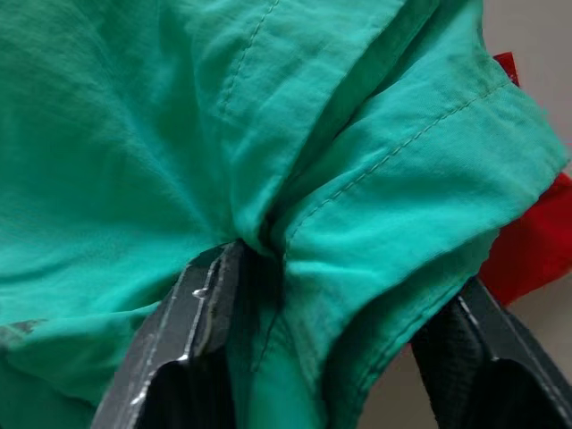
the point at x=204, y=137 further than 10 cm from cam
no

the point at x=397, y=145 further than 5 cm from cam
yes

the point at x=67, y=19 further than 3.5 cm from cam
yes

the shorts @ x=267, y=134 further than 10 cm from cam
no

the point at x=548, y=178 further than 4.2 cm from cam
yes

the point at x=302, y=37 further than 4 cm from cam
yes

